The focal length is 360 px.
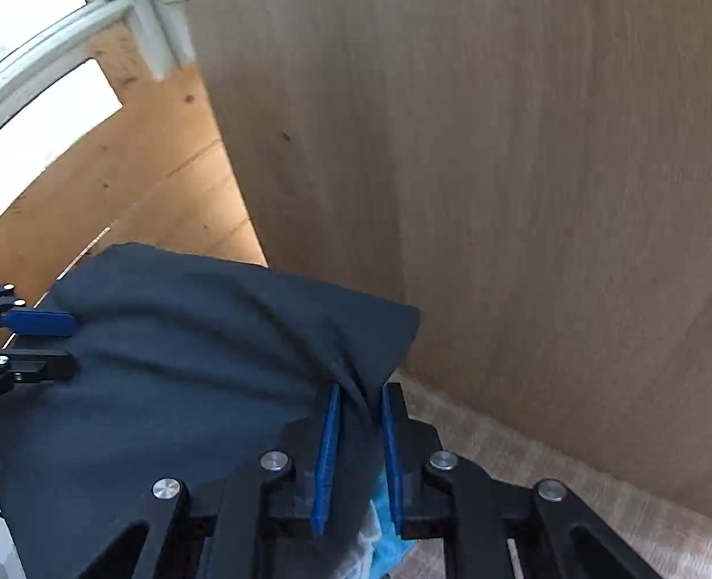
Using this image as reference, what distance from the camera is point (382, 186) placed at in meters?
0.197

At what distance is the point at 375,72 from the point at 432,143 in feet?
0.149

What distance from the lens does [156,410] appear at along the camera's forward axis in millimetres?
113

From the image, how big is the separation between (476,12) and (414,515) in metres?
0.159

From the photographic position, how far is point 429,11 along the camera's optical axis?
111 millimetres

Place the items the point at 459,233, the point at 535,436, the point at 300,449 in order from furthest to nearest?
the point at 535,436, the point at 459,233, the point at 300,449

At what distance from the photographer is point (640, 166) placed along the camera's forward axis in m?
0.093

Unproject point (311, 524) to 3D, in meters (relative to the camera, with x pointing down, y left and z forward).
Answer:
(0.049, 0.009, 0.063)

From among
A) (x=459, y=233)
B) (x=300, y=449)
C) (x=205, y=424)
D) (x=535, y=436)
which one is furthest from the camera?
(x=535, y=436)

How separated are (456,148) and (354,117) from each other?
6.1 cm

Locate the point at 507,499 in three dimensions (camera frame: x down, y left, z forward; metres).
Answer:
(0.046, -0.033, 0.064)

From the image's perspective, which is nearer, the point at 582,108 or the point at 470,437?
the point at 582,108

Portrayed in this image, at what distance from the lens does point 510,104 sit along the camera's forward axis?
0.118 metres

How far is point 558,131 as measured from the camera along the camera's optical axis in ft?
0.364

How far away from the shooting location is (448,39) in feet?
0.378

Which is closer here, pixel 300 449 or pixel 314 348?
pixel 300 449

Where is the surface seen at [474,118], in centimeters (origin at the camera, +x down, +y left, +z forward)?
(-7.3, -5.0, 13.4)

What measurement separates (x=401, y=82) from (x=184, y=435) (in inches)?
6.74

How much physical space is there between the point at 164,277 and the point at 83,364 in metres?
0.057

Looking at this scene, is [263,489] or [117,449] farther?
[117,449]

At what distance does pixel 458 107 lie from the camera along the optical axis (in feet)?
0.444

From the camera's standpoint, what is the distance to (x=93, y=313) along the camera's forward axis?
0.140 m

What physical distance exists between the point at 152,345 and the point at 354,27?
0.170 metres
